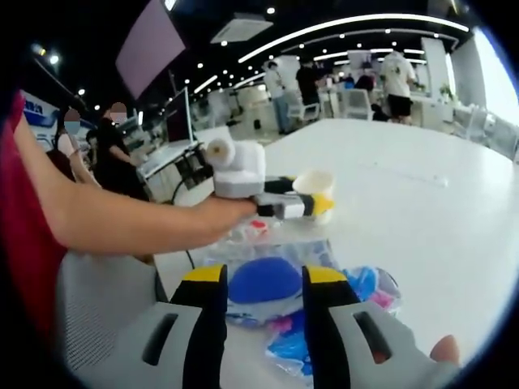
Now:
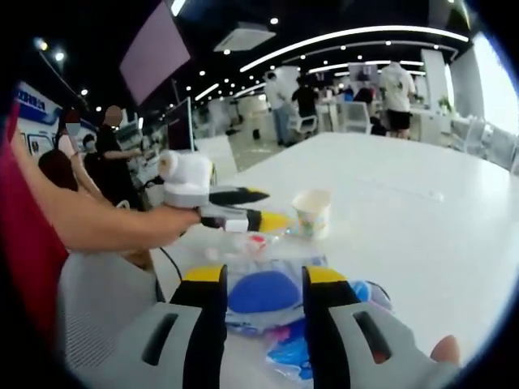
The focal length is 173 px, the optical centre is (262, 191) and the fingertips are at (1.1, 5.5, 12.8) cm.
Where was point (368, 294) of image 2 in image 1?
[375, 281]
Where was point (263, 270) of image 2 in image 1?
[264, 256]
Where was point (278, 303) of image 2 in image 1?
[280, 291]
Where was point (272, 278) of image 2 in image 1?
[273, 264]
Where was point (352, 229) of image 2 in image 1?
[355, 213]
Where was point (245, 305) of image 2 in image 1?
[245, 295]
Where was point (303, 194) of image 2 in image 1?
[305, 176]
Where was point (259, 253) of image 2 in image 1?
[260, 239]
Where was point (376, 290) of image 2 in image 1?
[384, 276]
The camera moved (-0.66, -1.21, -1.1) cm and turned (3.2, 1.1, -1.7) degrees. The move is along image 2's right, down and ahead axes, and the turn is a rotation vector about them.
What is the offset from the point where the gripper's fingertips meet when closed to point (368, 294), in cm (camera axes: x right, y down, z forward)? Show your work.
Match in image 1: (375, 281)
Lens distortion: too large to triangulate
Estimated depth ≈ 14.1 cm
Right of the camera ≈ 11.8 cm
Down from the camera ≈ 11.6 cm
Offset = (right, down, depth) − fingertips = (11.8, 11.6, 14.1) − (1.1, 5.5, 12.8) = (10.7, 6.1, 1.3) cm
Between the fingers? no
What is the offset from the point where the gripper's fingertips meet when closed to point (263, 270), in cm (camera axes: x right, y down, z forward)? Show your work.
Match in image 1: (264, 256)
Lens distortion: small
Corrected for the turn = (264, 256) rotated by (-3.2, -1.1, 1.7) degrees = (259, 267)
Parallax in x = 259 − 263 = -4 px, too small to triangulate
Estimated depth ≈ 26.5 cm
Right of the camera ≈ 0.0 cm
Down from the camera ≈ 13.2 cm
Offset = (right, down, depth) − fingertips = (0.0, 13.2, 26.5) − (1.1, 5.5, 12.8) = (-1.1, 7.7, 13.7) cm
Between the fingers? no
